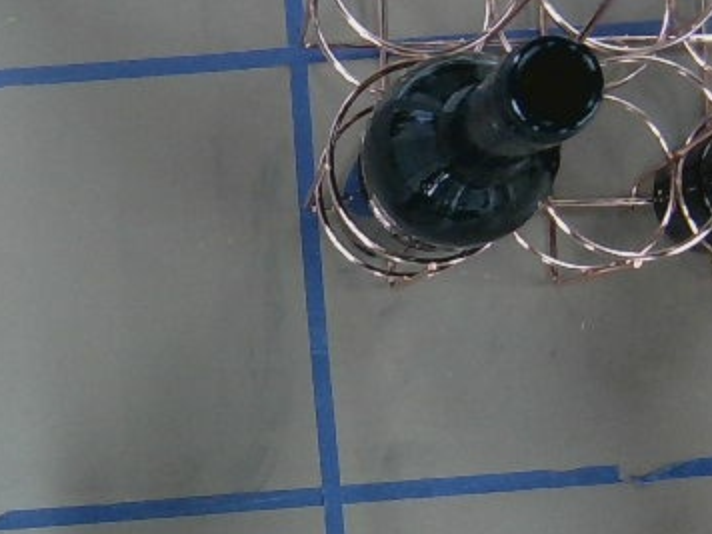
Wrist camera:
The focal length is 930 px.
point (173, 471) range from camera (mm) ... 483
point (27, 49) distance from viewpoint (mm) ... 502
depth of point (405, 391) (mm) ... 503
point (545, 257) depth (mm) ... 472
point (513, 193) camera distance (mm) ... 340
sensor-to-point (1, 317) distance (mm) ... 482
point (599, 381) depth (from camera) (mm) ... 515
